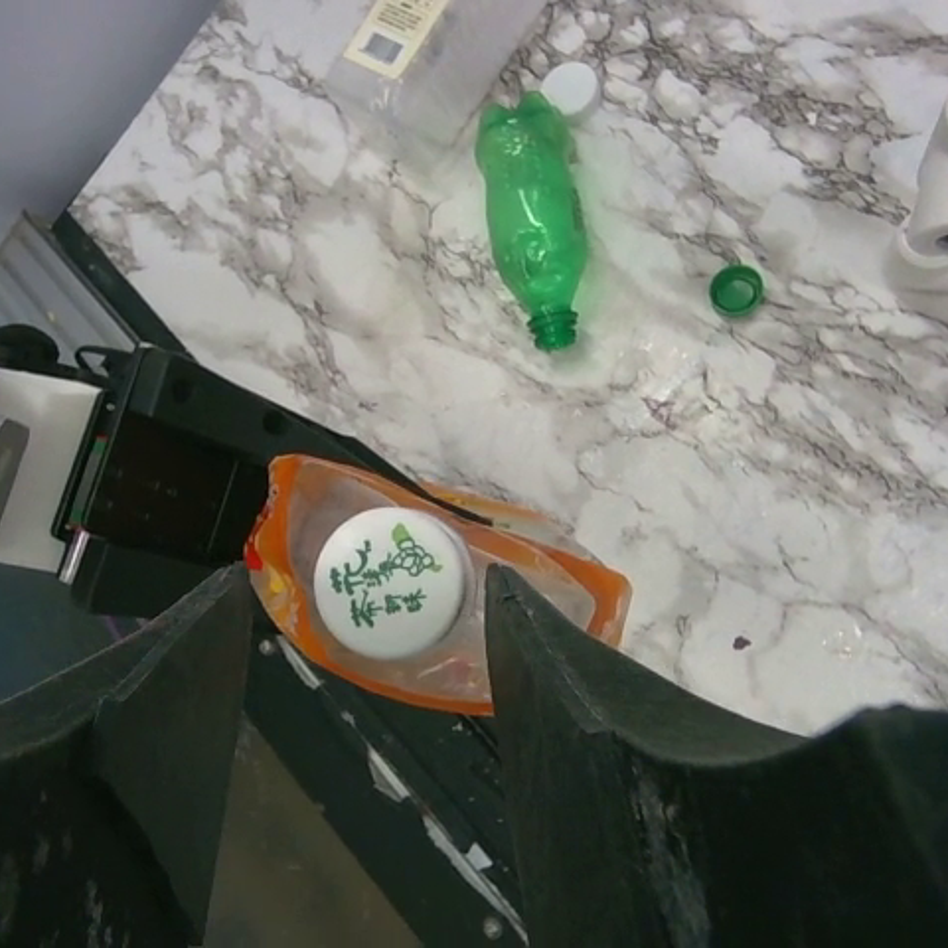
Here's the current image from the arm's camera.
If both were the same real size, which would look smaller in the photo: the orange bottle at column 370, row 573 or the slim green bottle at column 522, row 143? the slim green bottle
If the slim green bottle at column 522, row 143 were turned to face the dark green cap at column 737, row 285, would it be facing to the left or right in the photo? right
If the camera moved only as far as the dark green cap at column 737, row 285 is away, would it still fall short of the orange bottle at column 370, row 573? no
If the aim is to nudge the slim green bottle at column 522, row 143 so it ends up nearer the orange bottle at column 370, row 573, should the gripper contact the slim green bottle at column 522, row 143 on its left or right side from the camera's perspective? right
